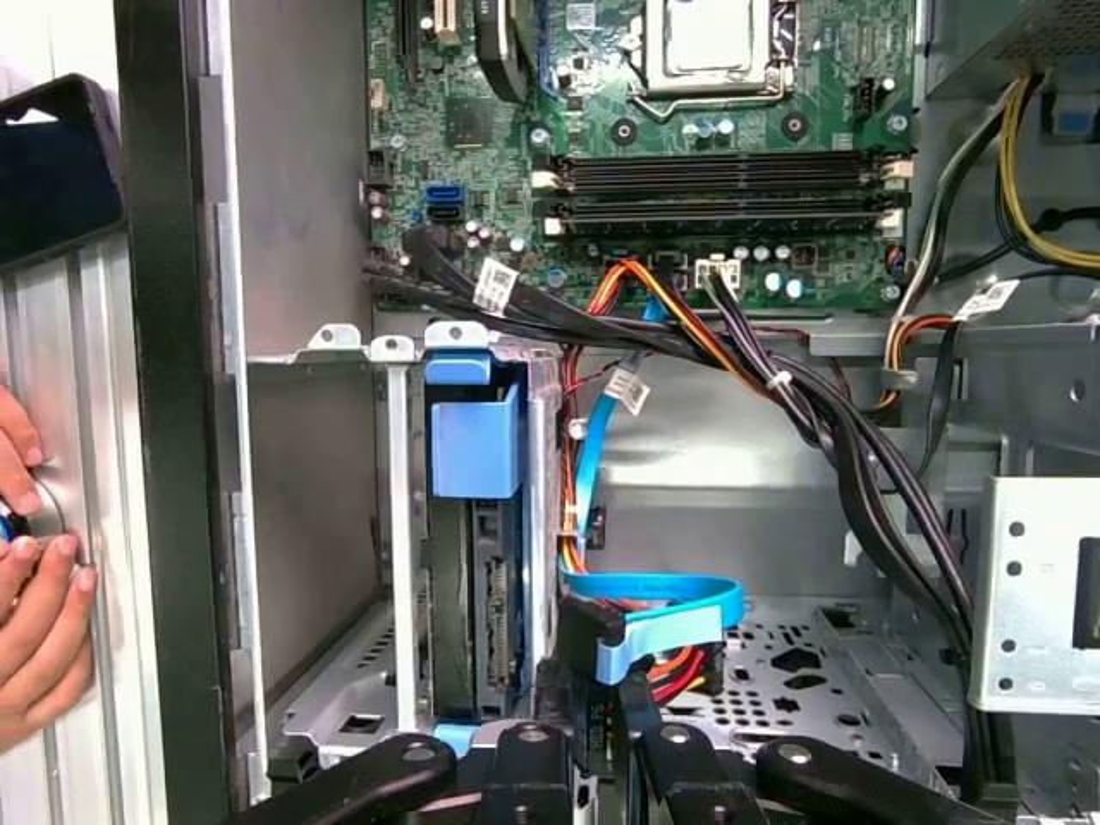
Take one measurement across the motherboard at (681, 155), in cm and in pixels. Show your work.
True size: about 23.7 cm
Edges: (368, 155), (910, 155)
Size in the image = 910 - 368 = 542 px
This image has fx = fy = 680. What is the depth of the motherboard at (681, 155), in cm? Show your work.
Distance from the camera = focal length * true size / size in the image = 680 * 23.7 / 542 = 29.7 cm
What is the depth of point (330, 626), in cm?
27.9
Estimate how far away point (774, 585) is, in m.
0.336
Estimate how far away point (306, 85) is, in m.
0.264
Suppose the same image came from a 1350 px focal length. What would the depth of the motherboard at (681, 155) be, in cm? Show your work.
Distance from the camera = focal length * true size / size in the image = 1350 * 23.7 / 542 = 59.0 cm
